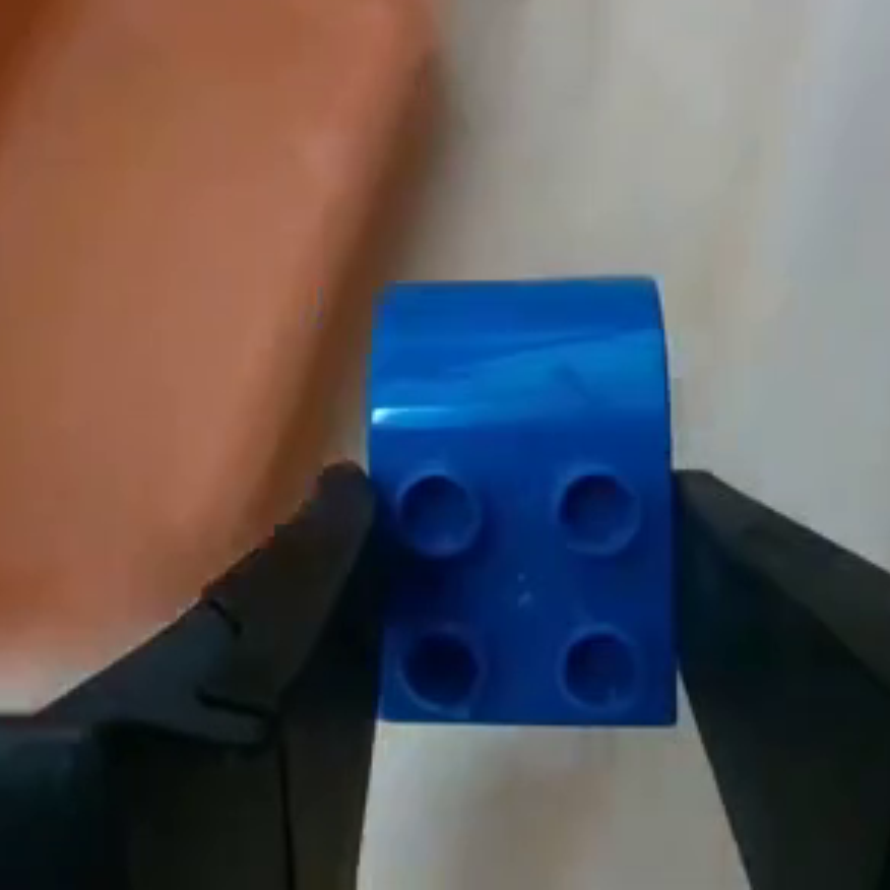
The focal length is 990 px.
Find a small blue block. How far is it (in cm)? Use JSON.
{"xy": [519, 541], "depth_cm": 9.9}
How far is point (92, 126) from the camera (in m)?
0.280
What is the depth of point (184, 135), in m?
0.273
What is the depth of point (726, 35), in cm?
25.4
